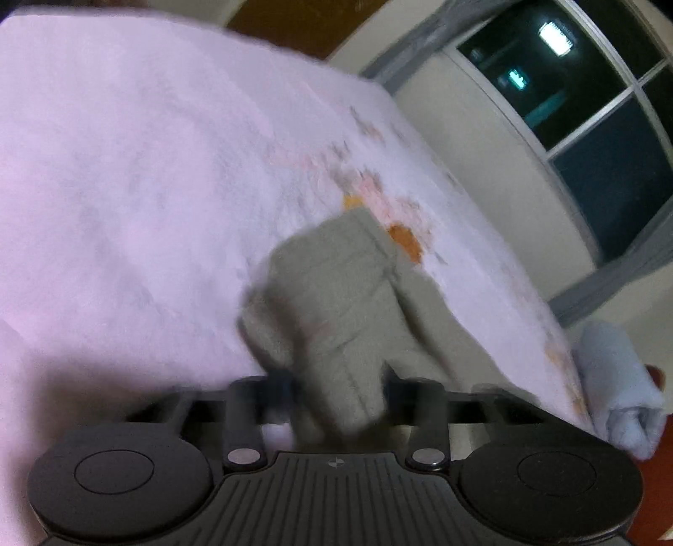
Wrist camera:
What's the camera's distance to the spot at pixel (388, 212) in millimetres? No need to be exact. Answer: 355mm
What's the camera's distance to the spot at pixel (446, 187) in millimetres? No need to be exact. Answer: 756mm
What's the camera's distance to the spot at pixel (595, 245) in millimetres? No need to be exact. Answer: 1425mm
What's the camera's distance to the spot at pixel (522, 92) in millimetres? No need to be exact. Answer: 1256mm
